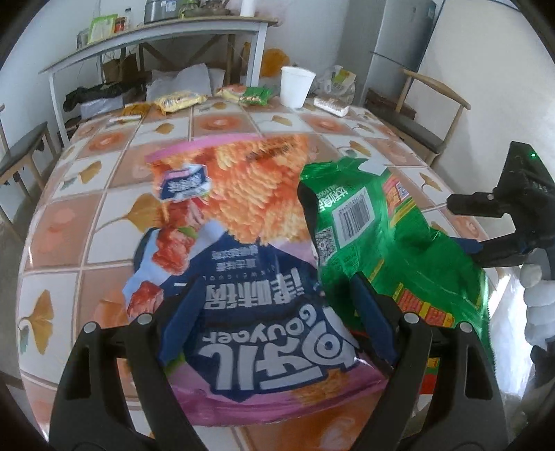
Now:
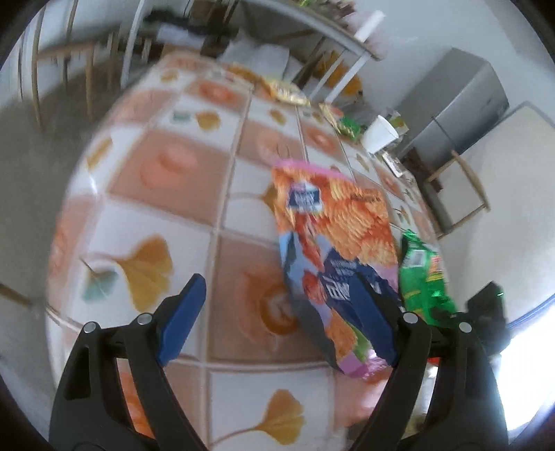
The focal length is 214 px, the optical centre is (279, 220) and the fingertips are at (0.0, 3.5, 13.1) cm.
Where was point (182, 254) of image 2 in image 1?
[57, 300]
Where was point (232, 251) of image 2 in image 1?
[92, 284]
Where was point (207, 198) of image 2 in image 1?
[77, 241]
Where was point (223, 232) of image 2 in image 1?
[86, 267]
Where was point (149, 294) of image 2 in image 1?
[43, 338]
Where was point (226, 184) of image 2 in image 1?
[94, 220]
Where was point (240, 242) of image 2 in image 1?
[102, 271]
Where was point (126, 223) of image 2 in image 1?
[30, 289]
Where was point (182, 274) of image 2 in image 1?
[58, 316]
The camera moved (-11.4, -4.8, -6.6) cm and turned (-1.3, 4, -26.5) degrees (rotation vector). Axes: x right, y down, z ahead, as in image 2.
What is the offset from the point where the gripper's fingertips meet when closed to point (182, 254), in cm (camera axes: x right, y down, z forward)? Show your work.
In image 1: (57, 300)
Lens distortion: too large to triangulate
Estimated depth ≈ 13.9 cm
Right of the camera ≈ -6.9 cm
Down from the camera ≈ 2.4 cm
Offset = (right, down, depth) − fingertips = (-6.9, 2.4, 13.9) − (0.0, 3.5, 13.1) = (-6.9, -1.1, 0.8) cm
Between the fingers? no
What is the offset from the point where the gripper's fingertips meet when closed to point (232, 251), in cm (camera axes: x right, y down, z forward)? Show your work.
In image 1: (92, 284)
Lens distortion: too large to triangulate
Estimated depth ≈ 16.2 cm
Right of the camera = (x − centre x) × depth ÷ focal length = (232 − 279) × 16.2 ÷ 214 = -3.6 cm
Down from the camera = (y − centre y) × depth ÷ focal length = (251 − 220) × 16.2 ÷ 214 = 2.3 cm
Offset = (right, down, depth) − fingertips = (-3.6, 2.3, 16.2) − (0.0, 3.5, 13.1) = (-3.6, -1.2, 3.1) cm
Between the fingers? no
